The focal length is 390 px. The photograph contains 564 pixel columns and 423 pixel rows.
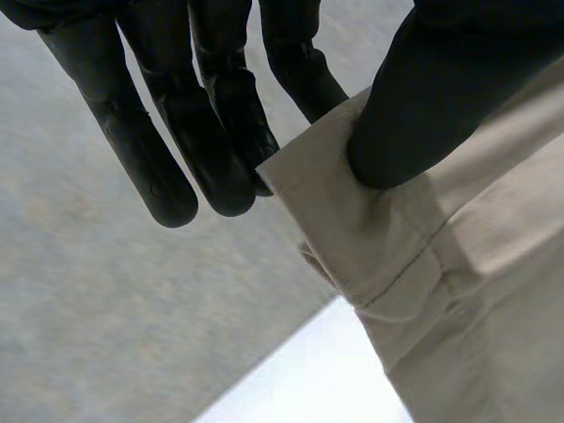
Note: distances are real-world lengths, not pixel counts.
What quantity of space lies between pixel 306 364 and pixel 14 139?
576 mm

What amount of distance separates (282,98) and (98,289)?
18.44 inches

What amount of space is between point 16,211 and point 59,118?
0.531 ft

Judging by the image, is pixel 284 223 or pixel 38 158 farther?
pixel 284 223

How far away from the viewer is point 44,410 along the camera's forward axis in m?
0.590

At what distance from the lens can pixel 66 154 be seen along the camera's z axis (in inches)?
24.08

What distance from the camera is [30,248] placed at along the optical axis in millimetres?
592

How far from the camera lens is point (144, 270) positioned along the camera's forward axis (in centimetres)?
64.1

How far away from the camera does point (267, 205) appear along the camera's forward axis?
71.0 centimetres

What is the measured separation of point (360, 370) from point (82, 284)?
0.450m

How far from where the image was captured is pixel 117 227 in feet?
2.069

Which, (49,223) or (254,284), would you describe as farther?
(254,284)

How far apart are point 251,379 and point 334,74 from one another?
23.31 inches

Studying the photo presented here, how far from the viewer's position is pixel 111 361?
62.1 centimetres

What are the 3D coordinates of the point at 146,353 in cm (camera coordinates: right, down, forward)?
(-23.0, 24.0, 63.7)

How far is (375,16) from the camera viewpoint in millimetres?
795

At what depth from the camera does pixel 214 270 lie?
0.676m

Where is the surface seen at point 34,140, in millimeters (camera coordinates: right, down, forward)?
(-392, -113, 599)

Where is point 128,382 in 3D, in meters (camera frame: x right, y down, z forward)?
(-0.257, 0.287, 0.628)

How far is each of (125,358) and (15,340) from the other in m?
0.168
